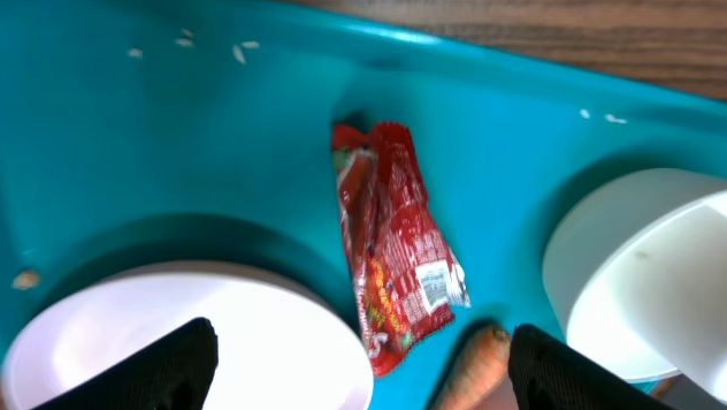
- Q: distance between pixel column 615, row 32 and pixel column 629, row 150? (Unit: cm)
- 5.9 cm.
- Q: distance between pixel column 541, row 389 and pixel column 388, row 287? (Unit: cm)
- 9.7 cm.
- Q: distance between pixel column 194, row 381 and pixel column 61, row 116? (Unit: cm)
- 12.4 cm.
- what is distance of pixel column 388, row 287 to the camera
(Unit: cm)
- 17.3 cm.
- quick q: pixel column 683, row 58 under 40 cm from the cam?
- Yes.
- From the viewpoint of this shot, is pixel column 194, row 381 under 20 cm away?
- Yes.
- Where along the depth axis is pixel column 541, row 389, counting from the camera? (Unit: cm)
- 7.9 cm.
